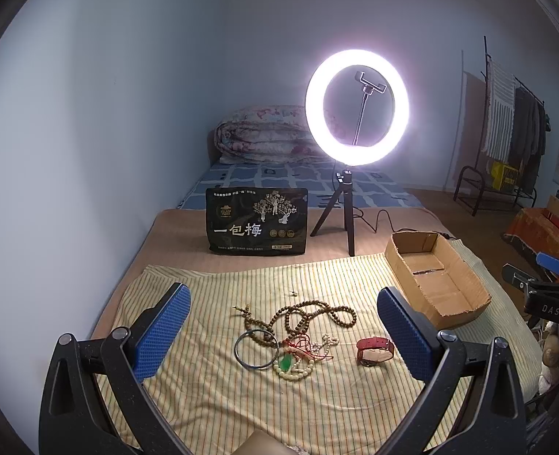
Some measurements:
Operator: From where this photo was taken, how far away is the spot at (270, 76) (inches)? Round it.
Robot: 54 in
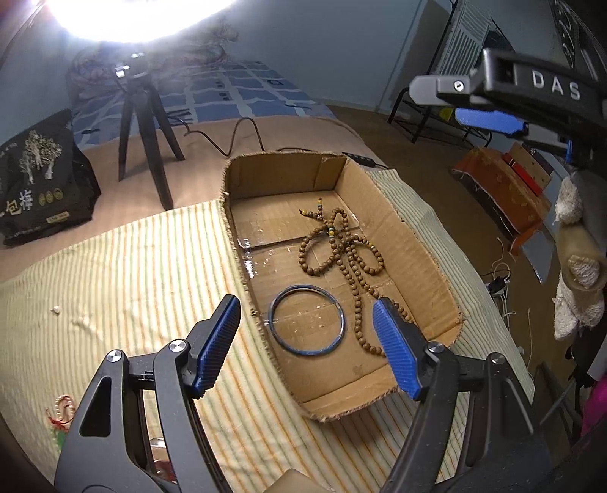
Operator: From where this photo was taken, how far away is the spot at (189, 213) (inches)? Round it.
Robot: 10 in
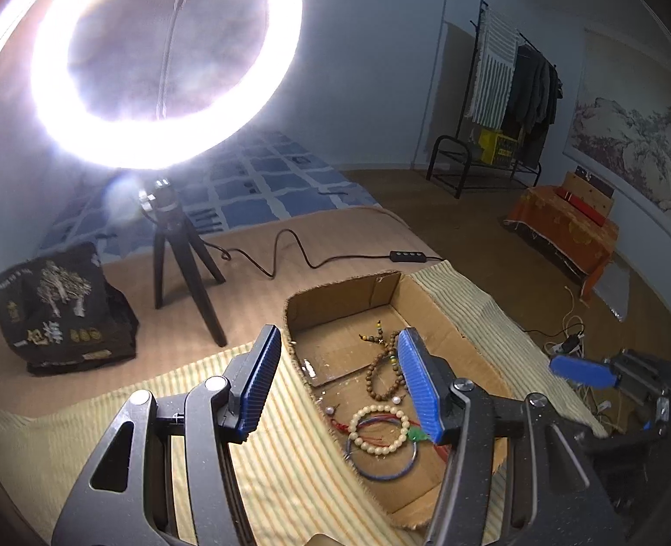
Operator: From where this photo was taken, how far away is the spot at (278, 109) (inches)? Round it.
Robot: 52 in
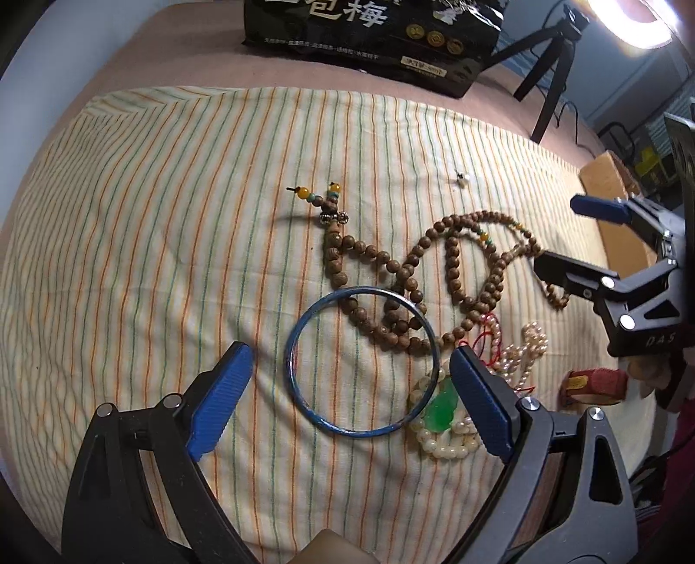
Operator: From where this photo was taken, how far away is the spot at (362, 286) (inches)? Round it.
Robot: 5 in
